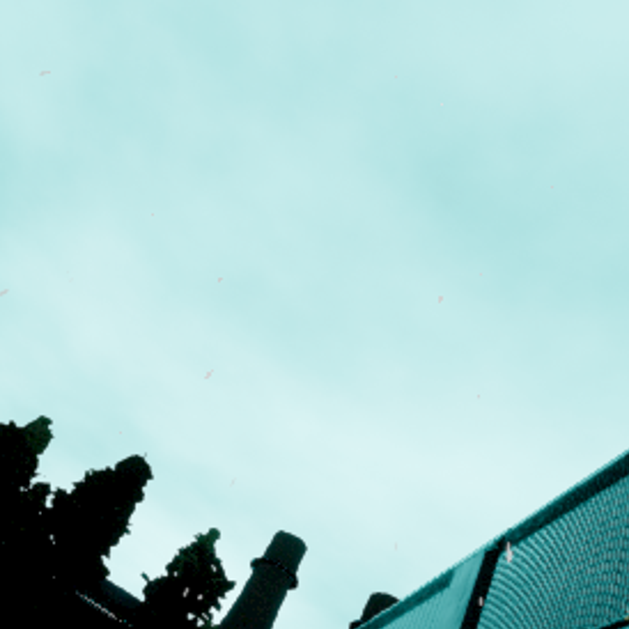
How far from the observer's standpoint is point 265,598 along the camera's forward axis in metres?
45.1

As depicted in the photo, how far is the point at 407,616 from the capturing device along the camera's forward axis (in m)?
13.8

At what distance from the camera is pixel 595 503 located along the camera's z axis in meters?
10.1

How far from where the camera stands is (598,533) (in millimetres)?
9510

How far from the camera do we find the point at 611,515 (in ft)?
31.2

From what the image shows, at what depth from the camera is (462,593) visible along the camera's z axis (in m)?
11.5

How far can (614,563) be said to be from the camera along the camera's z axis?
8742mm
